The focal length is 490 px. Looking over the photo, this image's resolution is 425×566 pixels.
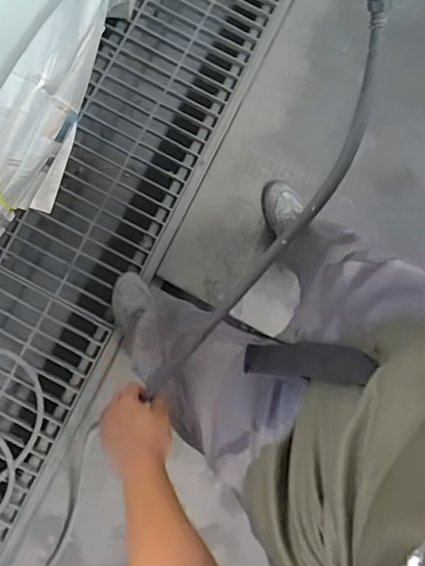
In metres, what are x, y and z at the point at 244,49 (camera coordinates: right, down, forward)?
(0.098, -0.710, 1.397)

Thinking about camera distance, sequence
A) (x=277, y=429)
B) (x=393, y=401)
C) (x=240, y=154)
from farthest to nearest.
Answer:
(x=240, y=154), (x=277, y=429), (x=393, y=401)

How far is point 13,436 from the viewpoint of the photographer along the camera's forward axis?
1275 mm

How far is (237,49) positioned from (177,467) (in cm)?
115.1

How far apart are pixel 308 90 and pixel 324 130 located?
0.531 ft

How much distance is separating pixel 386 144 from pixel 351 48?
329 millimetres

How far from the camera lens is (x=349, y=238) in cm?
91.9

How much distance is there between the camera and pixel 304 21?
1476 mm

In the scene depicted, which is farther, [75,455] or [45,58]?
[75,455]

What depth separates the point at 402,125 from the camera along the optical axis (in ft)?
4.90

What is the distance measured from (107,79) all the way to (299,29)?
0.65m

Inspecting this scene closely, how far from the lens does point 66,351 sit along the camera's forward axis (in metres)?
1.30

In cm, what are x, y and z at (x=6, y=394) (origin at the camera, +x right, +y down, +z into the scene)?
(-53.2, 27.1, 127.0)

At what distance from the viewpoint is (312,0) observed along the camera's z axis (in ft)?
4.85

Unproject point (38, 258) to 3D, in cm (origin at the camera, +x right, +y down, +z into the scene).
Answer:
(-46.6, -7.0, 126.5)

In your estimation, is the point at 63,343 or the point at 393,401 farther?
the point at 63,343

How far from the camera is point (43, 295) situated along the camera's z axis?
127.1 centimetres

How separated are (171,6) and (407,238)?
37.37 inches

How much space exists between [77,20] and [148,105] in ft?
1.82

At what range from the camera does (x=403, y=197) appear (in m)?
1.51

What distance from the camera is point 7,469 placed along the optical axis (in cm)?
126.9

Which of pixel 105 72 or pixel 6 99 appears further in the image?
pixel 105 72

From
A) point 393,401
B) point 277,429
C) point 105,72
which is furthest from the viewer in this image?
point 105,72
